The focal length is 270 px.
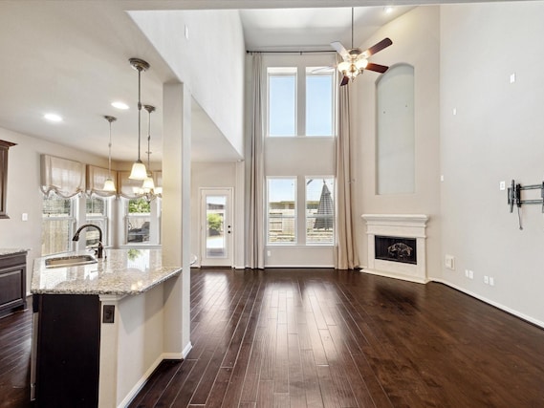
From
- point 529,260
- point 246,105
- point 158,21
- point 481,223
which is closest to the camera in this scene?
point 158,21

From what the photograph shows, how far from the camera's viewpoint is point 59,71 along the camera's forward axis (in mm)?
2397

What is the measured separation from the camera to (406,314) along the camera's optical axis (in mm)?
3672

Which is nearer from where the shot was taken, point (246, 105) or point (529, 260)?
point (529, 260)

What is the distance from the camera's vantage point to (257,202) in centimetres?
676

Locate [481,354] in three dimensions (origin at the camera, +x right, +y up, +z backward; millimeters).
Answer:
(2052, -1479, -2624)

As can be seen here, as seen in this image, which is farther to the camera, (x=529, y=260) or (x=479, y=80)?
(x=479, y=80)

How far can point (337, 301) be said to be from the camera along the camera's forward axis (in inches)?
167

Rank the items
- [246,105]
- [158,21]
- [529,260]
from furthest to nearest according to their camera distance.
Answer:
[246,105] > [529,260] > [158,21]

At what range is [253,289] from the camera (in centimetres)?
488

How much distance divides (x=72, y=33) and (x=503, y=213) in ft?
17.3

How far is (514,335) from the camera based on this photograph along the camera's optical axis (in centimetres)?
303

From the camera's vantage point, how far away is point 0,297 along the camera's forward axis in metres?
3.54

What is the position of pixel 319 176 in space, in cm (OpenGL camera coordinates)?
(122, 71, -689)

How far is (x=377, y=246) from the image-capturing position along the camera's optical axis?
623 cm

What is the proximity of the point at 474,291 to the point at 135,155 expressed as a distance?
7.17m

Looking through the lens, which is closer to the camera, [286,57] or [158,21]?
[158,21]

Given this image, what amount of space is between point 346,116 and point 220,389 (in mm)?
6255

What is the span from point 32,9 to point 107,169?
18.4ft

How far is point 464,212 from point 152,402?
17.0ft

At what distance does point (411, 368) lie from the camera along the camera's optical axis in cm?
241

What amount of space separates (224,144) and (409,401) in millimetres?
4392

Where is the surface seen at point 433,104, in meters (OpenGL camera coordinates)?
(3.26, 2.01, -5.42)
